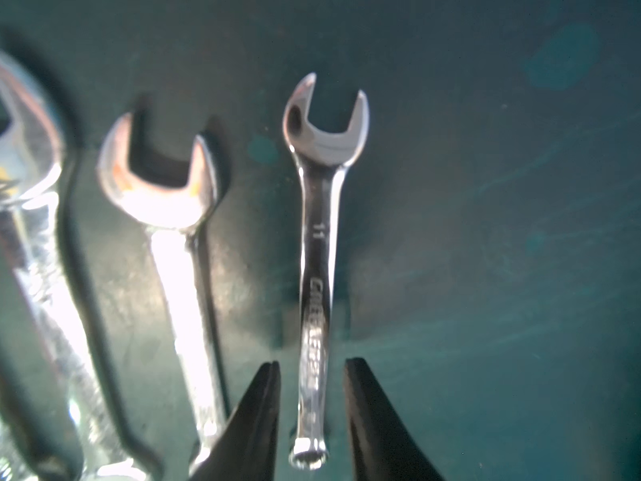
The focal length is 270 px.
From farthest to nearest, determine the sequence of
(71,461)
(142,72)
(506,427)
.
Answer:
1. (506,427)
2. (71,461)
3. (142,72)

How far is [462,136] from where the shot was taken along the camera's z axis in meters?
0.08

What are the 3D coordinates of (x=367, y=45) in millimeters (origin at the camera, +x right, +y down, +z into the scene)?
(11, -45, 67)

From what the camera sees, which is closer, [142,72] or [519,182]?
[142,72]

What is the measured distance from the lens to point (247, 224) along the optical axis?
0.08 meters

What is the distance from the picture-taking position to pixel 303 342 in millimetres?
96

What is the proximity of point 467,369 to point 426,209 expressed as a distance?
0.07 metres

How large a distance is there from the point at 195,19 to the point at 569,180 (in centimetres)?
11.6

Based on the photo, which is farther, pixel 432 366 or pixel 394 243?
pixel 432 366

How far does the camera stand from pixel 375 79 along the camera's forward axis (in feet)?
0.23

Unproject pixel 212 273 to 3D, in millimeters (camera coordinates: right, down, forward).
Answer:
(-35, 10, 84)

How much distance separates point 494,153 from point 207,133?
8.2cm

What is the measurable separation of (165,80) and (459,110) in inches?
3.05

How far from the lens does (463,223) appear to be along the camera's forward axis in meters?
0.09

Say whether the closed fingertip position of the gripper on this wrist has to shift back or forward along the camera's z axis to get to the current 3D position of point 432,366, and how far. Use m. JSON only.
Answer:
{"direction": "forward", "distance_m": 0.019}

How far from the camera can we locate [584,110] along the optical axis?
3.23 inches

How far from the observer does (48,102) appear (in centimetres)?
6.0

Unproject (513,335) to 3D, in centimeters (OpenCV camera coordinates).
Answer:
(7.7, 3.5, 11.4)

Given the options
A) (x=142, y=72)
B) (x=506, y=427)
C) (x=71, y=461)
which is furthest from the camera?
(x=506, y=427)

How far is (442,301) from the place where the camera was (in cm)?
10.2

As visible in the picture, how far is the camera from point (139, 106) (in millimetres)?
64

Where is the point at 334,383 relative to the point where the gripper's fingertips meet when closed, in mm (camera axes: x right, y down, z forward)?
(6, 5, 15)

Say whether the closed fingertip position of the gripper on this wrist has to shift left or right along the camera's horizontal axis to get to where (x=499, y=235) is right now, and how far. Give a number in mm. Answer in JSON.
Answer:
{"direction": "right", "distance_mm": 61}

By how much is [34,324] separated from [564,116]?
173 mm

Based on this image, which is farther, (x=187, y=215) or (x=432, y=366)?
(x=432, y=366)

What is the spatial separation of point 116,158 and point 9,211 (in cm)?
3.4

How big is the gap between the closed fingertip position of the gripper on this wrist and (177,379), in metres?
0.05
